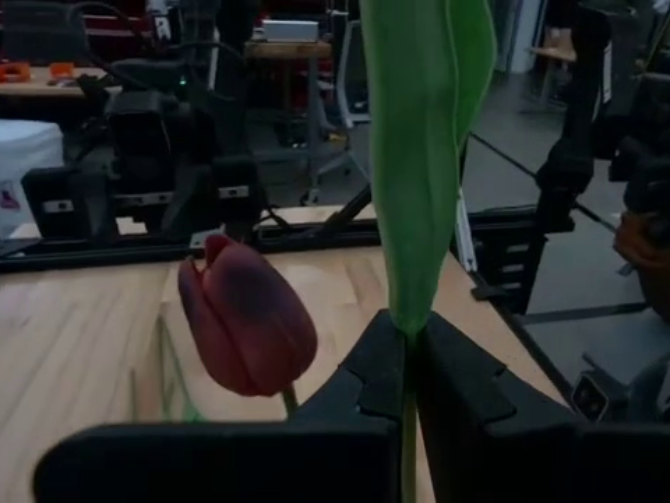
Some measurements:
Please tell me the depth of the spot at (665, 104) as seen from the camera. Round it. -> around 0.6 meters
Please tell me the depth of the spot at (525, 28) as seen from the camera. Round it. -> around 5.3 meters
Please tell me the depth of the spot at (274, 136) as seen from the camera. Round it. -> around 3.7 meters
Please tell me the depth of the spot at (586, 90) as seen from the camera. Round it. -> around 0.7 meters
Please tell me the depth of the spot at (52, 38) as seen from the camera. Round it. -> around 3.0 meters
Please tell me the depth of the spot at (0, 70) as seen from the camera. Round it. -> around 2.6 meters
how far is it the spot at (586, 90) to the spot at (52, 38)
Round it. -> around 3.3 meters
